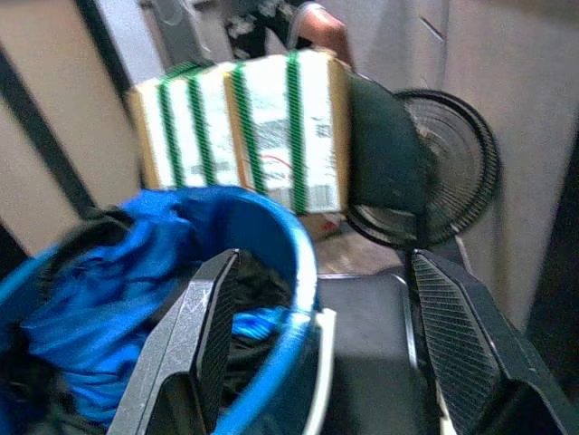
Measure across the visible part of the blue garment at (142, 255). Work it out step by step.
Real span ≈ 21.3 cm
Edge pixels: (64, 375), (186, 189)
Apparent span = √((186 − 64)² + (375 − 189)²) = 222 px
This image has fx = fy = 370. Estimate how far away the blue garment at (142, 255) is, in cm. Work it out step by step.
Depth = focal length × real span ÷ apparent span = 370 × 21.3 ÷ 222 = 35.5 cm
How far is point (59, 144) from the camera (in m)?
0.90
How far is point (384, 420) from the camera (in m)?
0.47
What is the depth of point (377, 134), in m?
0.47
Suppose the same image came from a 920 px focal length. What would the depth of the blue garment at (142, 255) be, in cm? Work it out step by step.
Depth = focal length × real span ÷ apparent span = 920 × 21.3 ÷ 222 = 88.3 cm
